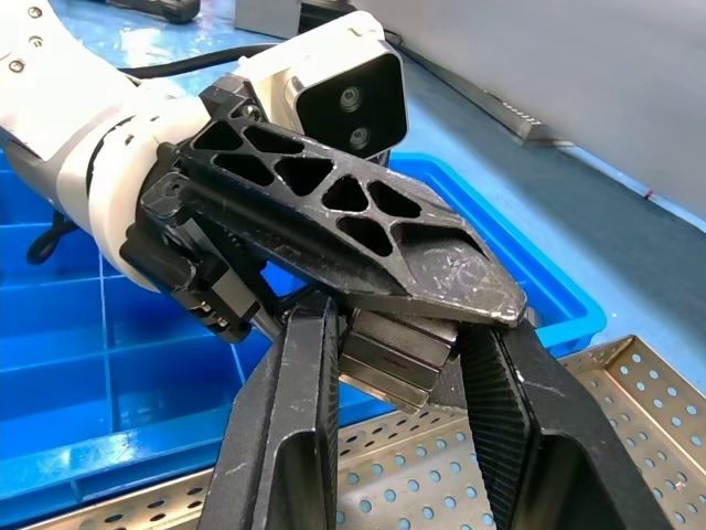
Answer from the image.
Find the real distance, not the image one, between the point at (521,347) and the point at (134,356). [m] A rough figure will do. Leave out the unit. 0.19
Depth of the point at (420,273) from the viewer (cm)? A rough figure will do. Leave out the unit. 8
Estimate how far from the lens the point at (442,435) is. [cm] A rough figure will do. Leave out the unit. 25
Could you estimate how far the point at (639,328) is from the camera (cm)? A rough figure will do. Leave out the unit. 37
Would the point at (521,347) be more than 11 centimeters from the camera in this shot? no
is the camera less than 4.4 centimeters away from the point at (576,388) no
